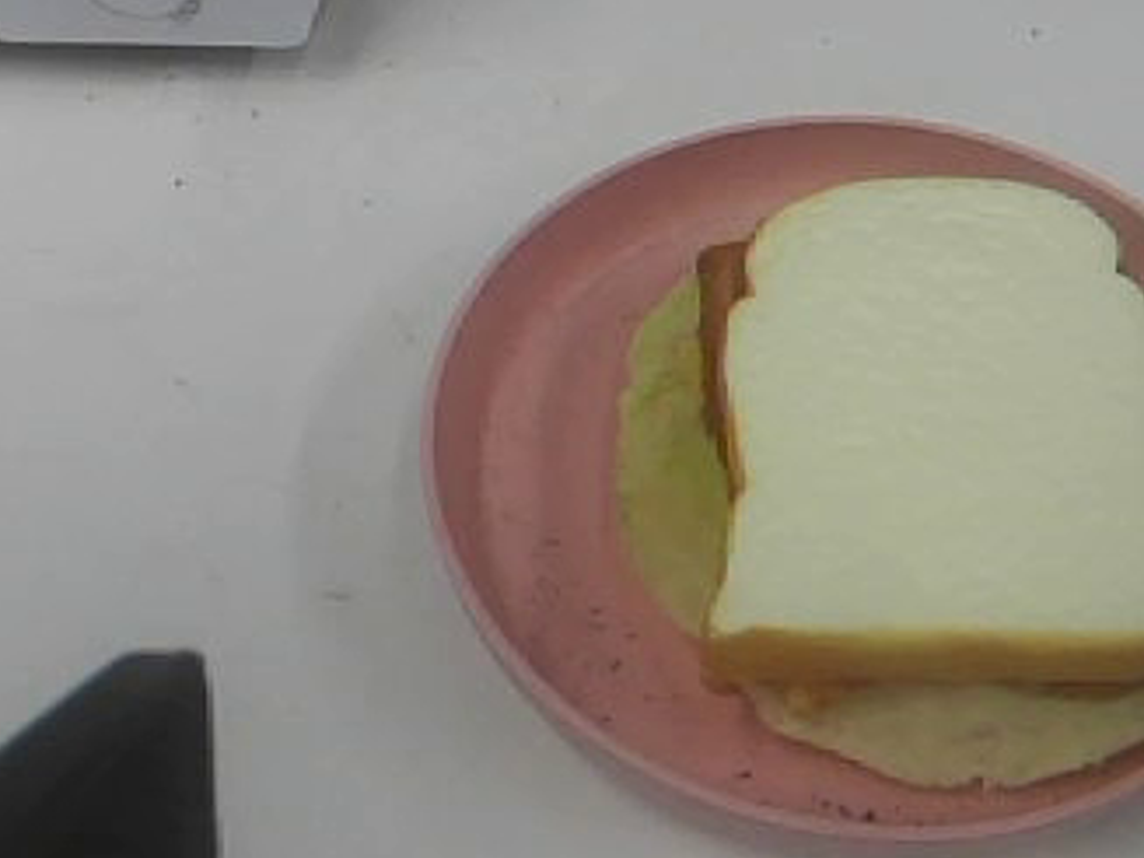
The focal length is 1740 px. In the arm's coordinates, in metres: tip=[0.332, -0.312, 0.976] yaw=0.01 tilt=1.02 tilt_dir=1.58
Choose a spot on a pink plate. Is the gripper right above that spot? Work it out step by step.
Pink plate: pixel (519, 558)
Spot straight below the gripper: below the picture
Offset right in the picture ~ -0.034 m
Offset up in the picture ~ 0.159 m
Picture right, in the arm's axes = (cos(yaw), sin(yaw)) = (cos(0.01), sin(0.01)) = (1.000, 0.010)
Picture up, in the arm's axes = (-sin(yaw), cos(yaw)) = (-0.010, 1.000)
Move = offset right * picture right + offset up * picture up = -0.034 * (1.000, 0.010) + 0.159 * (-0.010, 1.000) = (-0.036, 0.159) m
Target = tip + move = (0.332, -0.312) + (-0.036, 0.159) = (0.296, -0.153) m
Length of the move = sqrt((-0.036)**2 + 0.159**2) = 0.163 m
Lined up (within 0.02 m)? 0.163 >= 0.02, so no
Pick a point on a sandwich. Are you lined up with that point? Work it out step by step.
Sandwich: pixel (967, 439)
Spot straight below the gripper: below the picture
Offset right in the picture ~ 0.067 m
Offset up in the picture ~ 0.163 m
Picture right, in the arm's axes = (cos(yaw), sin(yaw)) = (cos(0.01), sin(0.01)) = (1.000, 0.010)
Picture up, in the arm's axes = (-sin(yaw), cos(yaw)) = (-0.010, 1.000)
Move = offset right * picture right + offset up * picture up = 0.067 * (1.000, 0.010) + 0.163 * (-0.010, 1.000) = (0.065, 0.164) m
Target = tip + move = (0.332, -0.312) + (0.065, 0.164) = (0.397, -0.148) m
Length of the move = sqrt(0.065**2 + 0.164**2) = 0.176 m
Lined up (within 0.02 m)? 0.176 >= 0.02, so no
